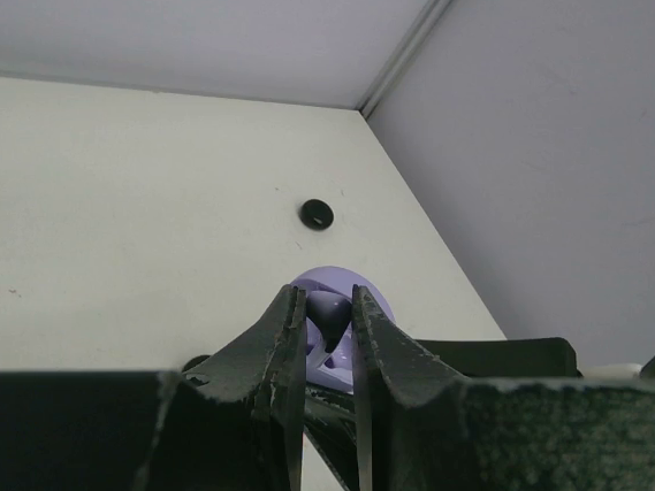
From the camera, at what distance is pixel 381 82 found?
87.4 centimetres

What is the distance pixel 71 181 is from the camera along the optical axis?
49.4 cm

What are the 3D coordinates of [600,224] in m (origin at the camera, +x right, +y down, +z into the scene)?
(0.380, -0.029, 0.621)

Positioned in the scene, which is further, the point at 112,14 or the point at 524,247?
the point at 524,247

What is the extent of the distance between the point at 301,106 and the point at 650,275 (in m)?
0.59

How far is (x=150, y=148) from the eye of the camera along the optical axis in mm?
576

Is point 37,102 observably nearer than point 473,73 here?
Yes

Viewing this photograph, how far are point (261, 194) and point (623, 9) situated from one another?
530 millimetres

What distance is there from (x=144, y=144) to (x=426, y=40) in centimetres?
52.7

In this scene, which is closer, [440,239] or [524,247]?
[524,247]

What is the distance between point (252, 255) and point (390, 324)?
46.3 centimetres

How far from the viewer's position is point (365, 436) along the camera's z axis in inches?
3.92

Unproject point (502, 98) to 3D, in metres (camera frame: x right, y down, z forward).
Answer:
(0.278, -0.234, 0.709)

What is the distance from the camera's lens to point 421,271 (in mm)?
697

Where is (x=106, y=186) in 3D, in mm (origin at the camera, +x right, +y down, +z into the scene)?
(-252, -67, 513)

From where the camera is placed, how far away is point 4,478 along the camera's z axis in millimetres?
30

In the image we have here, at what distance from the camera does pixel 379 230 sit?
0.71 meters

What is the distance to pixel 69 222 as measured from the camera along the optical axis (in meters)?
0.47

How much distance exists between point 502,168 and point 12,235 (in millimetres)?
663

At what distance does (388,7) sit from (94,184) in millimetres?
537

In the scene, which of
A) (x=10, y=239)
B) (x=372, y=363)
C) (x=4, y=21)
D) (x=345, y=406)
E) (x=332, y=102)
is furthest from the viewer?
(x=332, y=102)

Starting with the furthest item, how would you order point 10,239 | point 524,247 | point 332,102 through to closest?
point 332,102 → point 524,247 → point 10,239

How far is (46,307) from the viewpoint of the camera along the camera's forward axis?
408 mm
